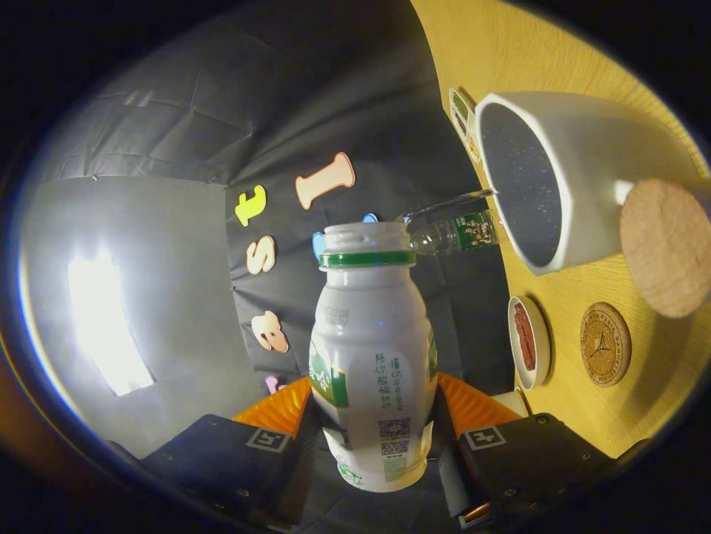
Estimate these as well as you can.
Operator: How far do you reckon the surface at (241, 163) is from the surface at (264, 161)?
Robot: 0.221 meters
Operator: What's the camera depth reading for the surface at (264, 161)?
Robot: 1.145 meters
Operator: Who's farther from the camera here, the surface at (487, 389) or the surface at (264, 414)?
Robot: The surface at (487, 389)
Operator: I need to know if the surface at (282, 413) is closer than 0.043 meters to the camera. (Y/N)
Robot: N
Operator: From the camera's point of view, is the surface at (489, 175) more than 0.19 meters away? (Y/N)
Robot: N
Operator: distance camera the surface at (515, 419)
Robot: 0.063 meters
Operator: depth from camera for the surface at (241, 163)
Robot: 1.231 meters
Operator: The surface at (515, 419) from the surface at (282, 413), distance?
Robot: 0.100 meters
